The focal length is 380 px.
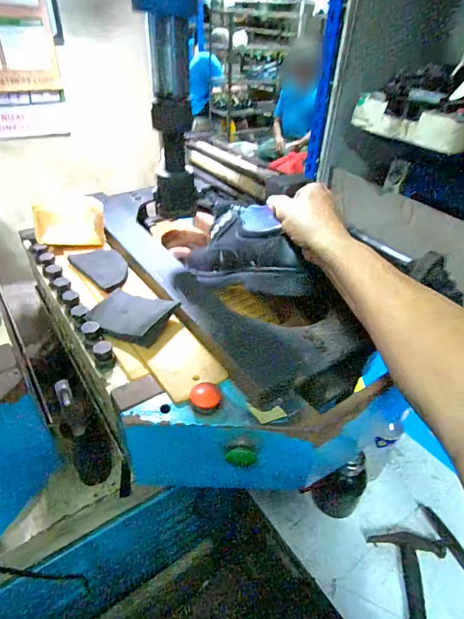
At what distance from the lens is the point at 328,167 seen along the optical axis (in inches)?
85.58

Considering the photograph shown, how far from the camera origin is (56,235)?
0.628 metres

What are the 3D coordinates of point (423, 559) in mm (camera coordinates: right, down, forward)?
(343, 448, 671)

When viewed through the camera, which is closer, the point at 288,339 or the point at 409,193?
the point at 288,339

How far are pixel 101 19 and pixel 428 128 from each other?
1452mm

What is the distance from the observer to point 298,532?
703 mm

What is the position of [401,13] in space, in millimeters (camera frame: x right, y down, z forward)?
(728, -1268, 1656)

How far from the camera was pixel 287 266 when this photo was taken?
20.36 inches

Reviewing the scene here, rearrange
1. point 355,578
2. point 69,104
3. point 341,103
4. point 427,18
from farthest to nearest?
1. point 341,103
2. point 427,18
3. point 69,104
4. point 355,578

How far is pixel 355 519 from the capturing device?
72.5 centimetres

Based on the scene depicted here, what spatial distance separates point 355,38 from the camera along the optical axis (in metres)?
1.818

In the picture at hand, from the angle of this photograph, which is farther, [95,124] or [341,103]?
[341,103]

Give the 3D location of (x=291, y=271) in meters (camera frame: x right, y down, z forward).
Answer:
(0.081, -0.051, 0.518)

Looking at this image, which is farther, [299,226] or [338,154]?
[338,154]

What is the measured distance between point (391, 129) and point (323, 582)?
179.1 centimetres

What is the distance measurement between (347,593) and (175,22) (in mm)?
855

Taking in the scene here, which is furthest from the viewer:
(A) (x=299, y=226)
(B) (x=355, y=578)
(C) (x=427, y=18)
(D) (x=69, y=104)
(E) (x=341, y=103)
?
(E) (x=341, y=103)

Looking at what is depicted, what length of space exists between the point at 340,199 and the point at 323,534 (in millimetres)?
1895

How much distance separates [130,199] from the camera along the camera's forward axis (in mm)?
806

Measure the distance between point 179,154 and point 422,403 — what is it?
39.4 cm

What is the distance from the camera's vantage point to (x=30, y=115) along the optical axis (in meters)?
0.709

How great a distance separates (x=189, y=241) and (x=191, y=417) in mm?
449

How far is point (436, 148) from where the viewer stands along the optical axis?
1.628m
